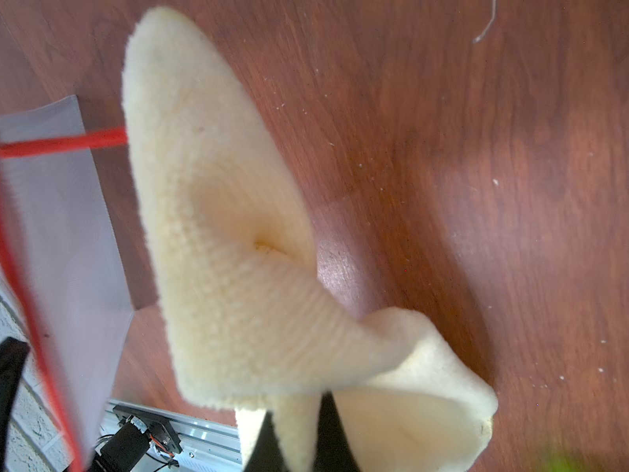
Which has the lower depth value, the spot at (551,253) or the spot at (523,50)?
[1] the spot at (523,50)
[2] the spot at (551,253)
[1]

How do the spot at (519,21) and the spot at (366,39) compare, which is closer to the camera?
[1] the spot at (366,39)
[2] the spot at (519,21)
[2]

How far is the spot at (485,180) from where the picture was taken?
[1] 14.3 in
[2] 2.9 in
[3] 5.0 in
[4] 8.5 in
[3]

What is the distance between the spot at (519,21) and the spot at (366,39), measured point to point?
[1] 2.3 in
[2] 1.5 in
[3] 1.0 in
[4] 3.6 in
[1]

